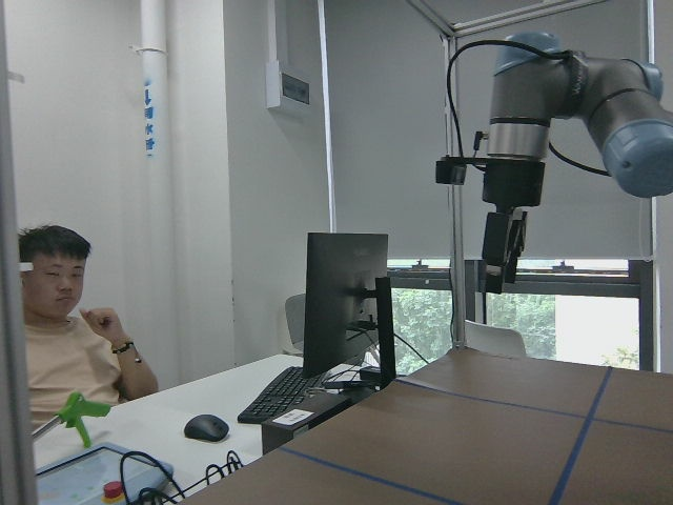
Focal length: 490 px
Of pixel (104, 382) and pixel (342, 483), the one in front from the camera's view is pixel (342, 483).
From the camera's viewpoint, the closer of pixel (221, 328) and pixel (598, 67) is pixel (598, 67).
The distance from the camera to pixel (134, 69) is 2.37 meters.
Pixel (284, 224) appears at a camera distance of 2.55 meters.
